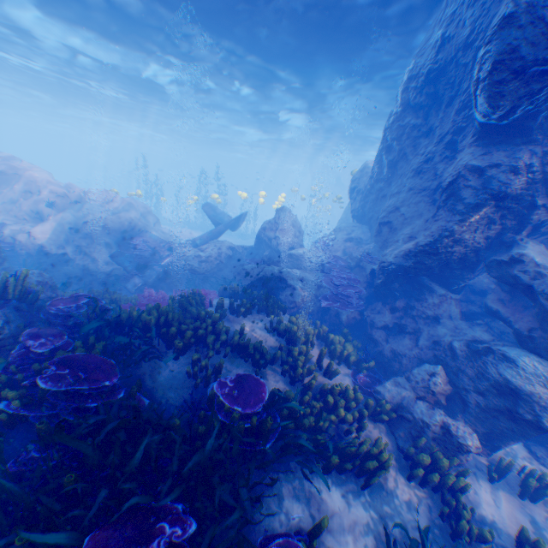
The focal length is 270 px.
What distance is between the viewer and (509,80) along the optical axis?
547 cm

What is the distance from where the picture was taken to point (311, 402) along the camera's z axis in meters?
6.28

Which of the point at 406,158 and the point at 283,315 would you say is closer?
the point at 283,315

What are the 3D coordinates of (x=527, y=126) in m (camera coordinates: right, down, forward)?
(6.07, -3.53, 6.55)

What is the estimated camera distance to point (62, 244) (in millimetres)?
13828

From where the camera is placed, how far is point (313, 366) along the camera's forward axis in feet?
23.1

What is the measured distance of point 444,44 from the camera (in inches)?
330

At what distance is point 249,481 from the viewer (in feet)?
15.3

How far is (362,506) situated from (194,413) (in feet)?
11.8

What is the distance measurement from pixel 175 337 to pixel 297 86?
18.1 m

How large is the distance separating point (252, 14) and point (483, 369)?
1522 centimetres

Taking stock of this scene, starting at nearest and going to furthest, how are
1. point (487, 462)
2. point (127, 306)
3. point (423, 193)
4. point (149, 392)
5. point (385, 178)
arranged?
point (149, 392) < point (487, 462) < point (127, 306) < point (423, 193) < point (385, 178)

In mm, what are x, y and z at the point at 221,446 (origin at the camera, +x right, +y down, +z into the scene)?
(-931, 3050, 4844)

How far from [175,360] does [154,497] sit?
299 centimetres

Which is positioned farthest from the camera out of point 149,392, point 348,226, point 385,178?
point 348,226

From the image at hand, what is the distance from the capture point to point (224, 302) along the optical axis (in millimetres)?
10289

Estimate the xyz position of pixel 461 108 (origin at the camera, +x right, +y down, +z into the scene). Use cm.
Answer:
(564, -497, 822)

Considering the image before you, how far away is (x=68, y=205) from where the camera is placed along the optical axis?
54.7 feet

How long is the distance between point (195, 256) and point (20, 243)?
824 cm

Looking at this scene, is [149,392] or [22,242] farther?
[22,242]

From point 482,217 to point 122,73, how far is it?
25.4 m

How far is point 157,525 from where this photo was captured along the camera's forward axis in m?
3.22
